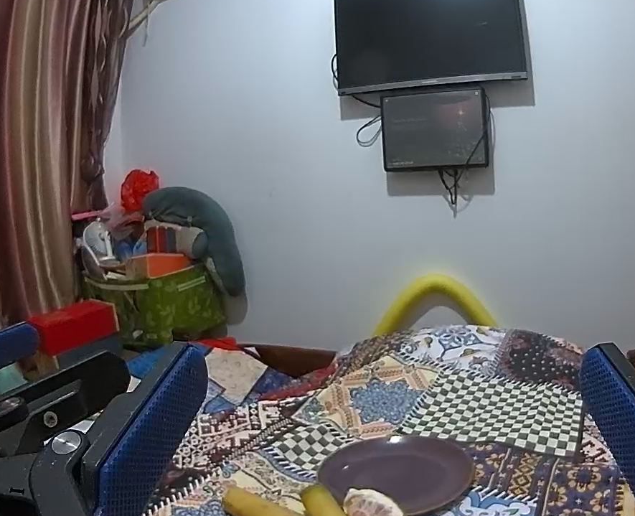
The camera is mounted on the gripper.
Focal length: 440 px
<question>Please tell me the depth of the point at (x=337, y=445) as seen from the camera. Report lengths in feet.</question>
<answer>Around 2.0ft.</answer>
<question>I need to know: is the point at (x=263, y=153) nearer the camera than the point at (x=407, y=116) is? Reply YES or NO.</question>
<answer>NO.</answer>
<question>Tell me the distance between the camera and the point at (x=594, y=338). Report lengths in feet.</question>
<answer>Around 4.8ft.</answer>
